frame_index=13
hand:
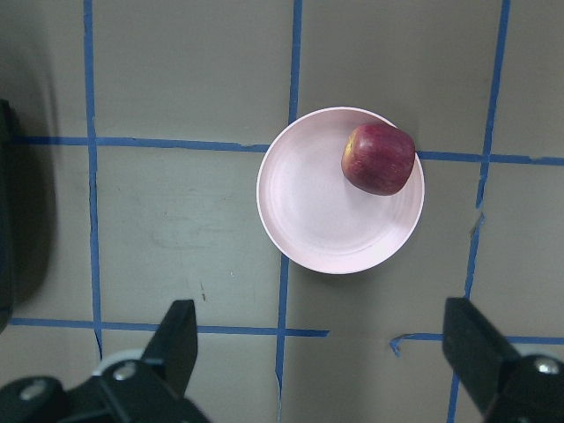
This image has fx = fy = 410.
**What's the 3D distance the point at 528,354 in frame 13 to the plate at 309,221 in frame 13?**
349 mm.

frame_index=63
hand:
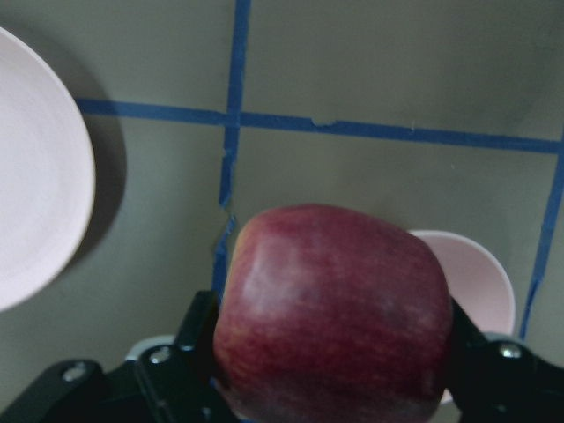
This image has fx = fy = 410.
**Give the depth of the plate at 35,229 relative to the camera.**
279 mm.

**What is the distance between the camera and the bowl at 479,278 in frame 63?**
282 mm.

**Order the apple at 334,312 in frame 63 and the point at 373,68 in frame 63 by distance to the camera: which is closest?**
The apple at 334,312 in frame 63.

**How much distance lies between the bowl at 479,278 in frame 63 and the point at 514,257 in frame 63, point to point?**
53 mm.

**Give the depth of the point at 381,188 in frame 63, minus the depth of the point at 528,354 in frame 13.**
-253 mm.

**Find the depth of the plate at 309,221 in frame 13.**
509 mm.

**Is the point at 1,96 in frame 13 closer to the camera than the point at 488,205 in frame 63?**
No.

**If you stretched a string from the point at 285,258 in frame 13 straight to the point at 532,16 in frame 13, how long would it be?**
408 mm.

